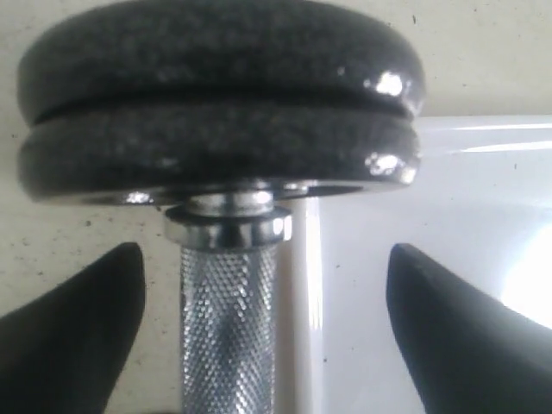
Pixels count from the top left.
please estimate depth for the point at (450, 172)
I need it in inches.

Close to 8.7 inches.

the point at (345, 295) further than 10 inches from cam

No.

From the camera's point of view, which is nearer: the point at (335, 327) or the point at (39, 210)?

It's the point at (39, 210).

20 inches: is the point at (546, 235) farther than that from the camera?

No.

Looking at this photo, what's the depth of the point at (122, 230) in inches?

Maybe 5.7 inches.

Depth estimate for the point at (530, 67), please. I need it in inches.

It's 9.7 inches away.

